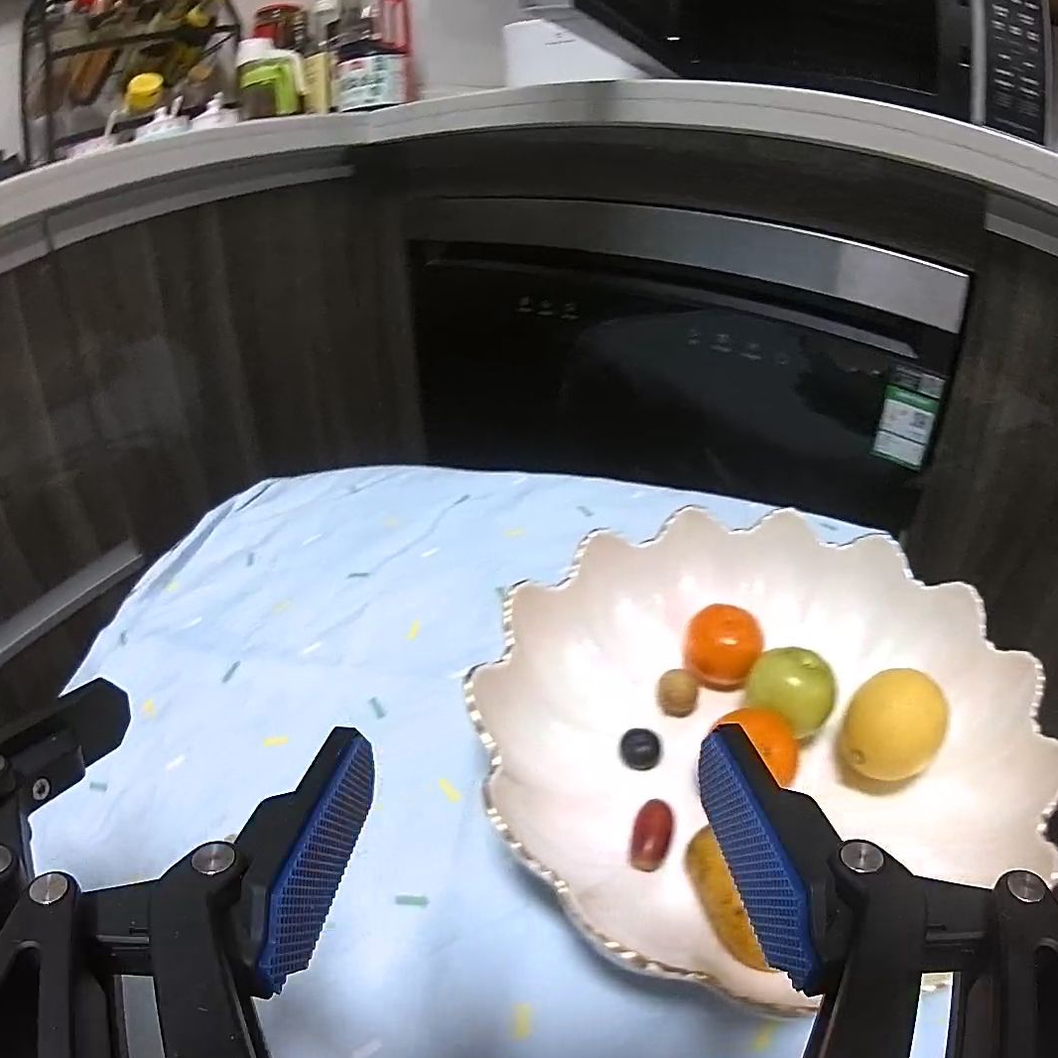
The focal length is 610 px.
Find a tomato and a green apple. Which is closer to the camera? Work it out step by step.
Tomato: pixel (722, 635), depth ≈ 31.0 cm
Green apple: pixel (793, 680), depth ≈ 26.9 cm
Depths: 26.9 < 31.0
Answer: green apple
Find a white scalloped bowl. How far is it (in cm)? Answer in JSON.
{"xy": [589, 644], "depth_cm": 31.9}
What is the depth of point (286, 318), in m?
0.597
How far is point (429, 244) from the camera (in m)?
0.619
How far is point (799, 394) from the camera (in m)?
0.477
